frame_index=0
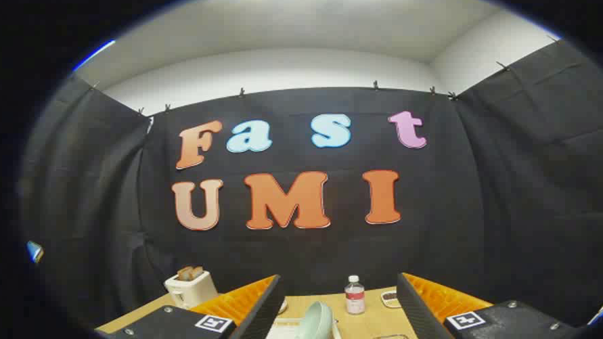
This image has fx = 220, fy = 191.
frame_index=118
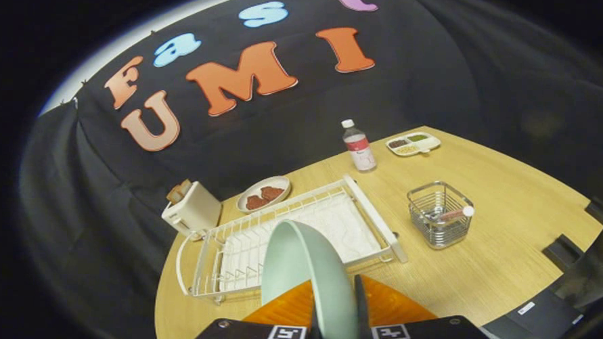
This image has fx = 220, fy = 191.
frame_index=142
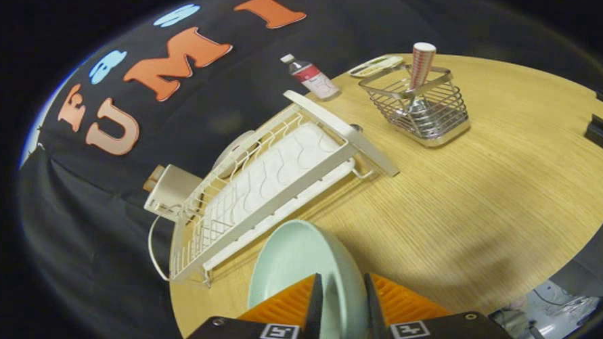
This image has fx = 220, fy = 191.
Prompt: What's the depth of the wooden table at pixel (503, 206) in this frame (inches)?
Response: Close to 5.6 in.

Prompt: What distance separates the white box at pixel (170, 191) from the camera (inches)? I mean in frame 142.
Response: Around 21.8 in.

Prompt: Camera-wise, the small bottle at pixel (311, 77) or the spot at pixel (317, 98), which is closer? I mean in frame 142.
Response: The closer one is the small bottle at pixel (311, 77).

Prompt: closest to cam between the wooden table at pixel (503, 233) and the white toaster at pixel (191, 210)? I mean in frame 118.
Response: The wooden table is the nearer one.

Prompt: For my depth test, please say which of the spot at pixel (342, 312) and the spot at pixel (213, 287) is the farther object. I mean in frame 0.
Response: The spot at pixel (213, 287) is deeper.

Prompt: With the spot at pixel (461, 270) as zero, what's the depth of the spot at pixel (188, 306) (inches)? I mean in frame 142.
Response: Looks like 9.7 in.

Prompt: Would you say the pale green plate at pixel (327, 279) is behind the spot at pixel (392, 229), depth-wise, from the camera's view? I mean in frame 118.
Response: No

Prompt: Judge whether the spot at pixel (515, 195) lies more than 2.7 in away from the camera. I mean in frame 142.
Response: Yes

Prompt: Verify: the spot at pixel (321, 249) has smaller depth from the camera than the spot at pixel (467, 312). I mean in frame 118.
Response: Yes

